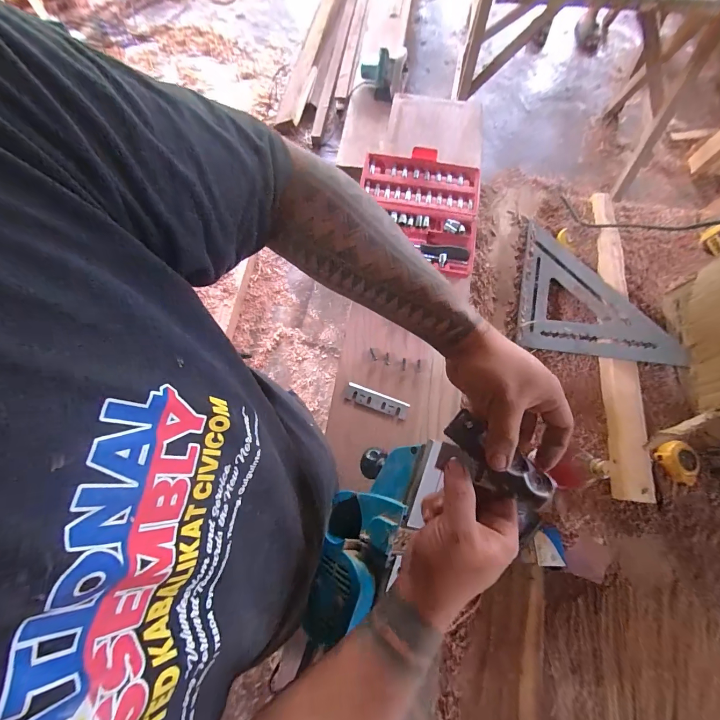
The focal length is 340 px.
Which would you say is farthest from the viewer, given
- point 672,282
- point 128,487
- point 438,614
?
point 672,282

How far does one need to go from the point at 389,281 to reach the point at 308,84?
2196 millimetres

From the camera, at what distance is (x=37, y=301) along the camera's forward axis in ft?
0.452

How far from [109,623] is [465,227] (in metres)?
0.708

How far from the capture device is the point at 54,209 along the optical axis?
145 millimetres

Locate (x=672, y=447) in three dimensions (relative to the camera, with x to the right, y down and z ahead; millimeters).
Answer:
(541, 152, 587)

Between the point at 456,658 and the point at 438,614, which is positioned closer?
the point at 438,614

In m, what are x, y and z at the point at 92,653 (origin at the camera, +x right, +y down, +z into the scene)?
(-0.116, 0.127, 0.147)

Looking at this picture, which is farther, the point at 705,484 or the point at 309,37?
the point at 309,37

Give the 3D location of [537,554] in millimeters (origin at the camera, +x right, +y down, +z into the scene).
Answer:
(299, 328, 571)

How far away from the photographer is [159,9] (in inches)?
74.24

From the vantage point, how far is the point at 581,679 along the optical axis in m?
0.547

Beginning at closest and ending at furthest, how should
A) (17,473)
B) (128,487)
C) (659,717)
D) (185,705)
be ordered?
(17,473), (128,487), (185,705), (659,717)

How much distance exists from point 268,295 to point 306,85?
1.284 metres

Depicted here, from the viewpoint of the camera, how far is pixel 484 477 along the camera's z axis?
32.8cm

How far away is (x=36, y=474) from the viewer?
0.132 metres

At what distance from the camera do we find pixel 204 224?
9.50 inches

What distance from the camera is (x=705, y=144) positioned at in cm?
181.4

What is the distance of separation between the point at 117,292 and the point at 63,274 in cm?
2.3

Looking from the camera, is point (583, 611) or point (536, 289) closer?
point (583, 611)

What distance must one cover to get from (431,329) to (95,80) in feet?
0.930

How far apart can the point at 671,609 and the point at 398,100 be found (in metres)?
1.129

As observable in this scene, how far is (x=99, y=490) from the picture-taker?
0.492 ft
